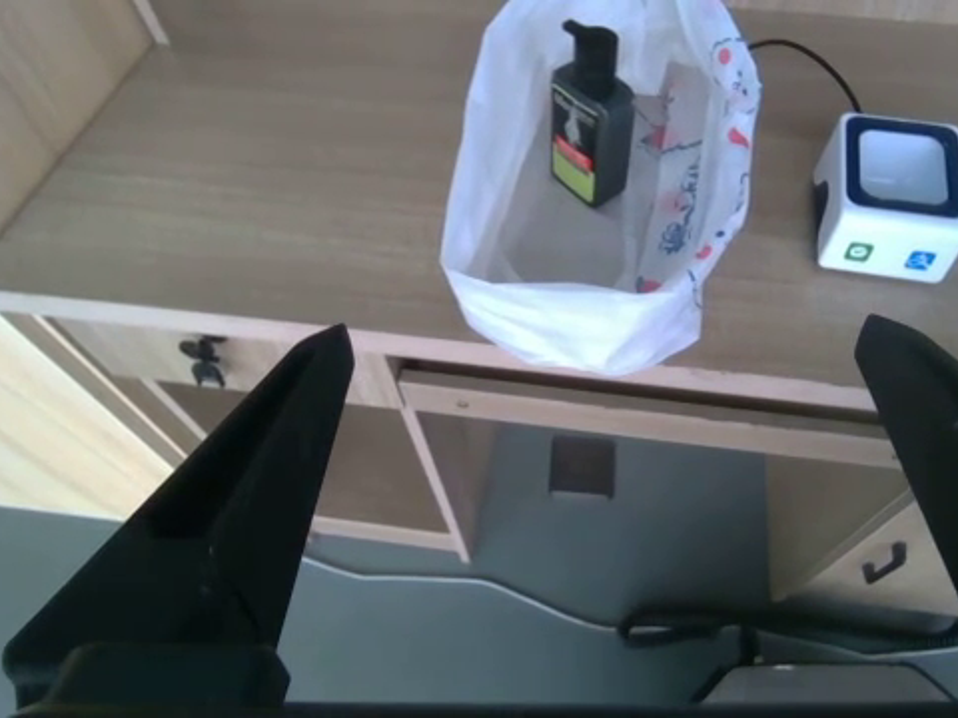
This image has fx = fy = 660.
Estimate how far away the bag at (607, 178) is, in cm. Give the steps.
Real size ≈ 18.3 cm
Edge pixels: (457, 155), (747, 201)
Size in pixels = √((747 − 457)² + (201 − 155)²) = 294 px
Depth = focal length × real size ÷ size in pixels = 660 × 18.3 ÷ 294 = 41.1 cm
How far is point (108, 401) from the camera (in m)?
0.650
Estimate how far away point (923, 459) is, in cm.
10.7
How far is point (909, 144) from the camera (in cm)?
47.5
